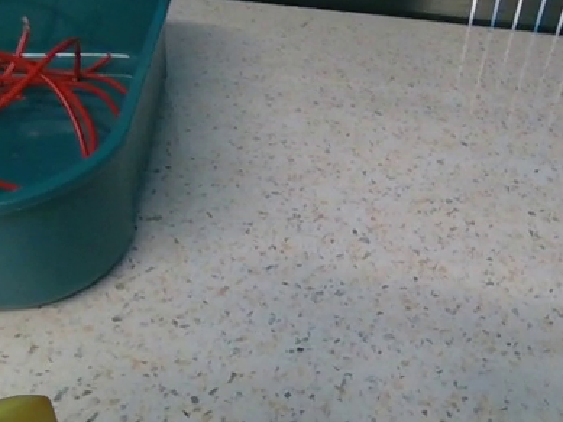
Measure how far the spot at pixel (96, 350) and the spot at pixel (204, 312) are from each other.
(A) 1.7 inches (B) 0.8 inches
-> A
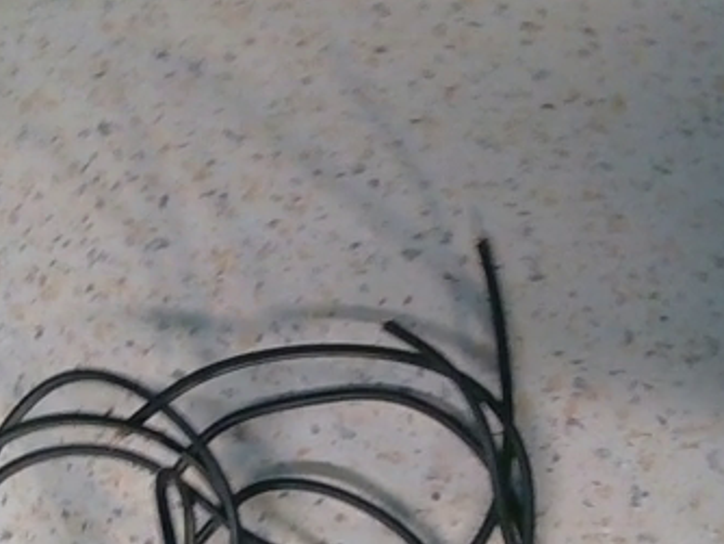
Measure how far the spot at pixel (692, 295) and the spot at pixel (718, 241) are from each other.
-> 0.5 inches.
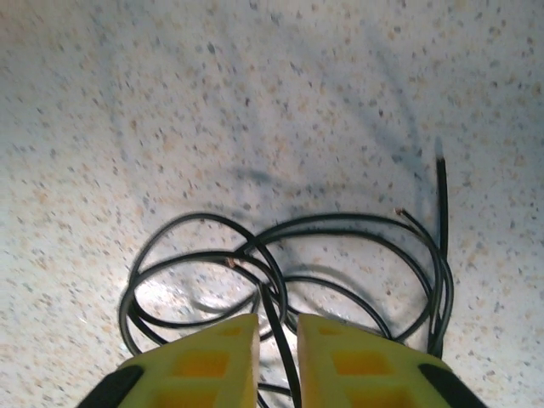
Measure how far the spot at pixel (203, 316) and the spot at pixel (361, 121) are from each other.
(A) 4.7 inches (B) 3.0 inches
-> A
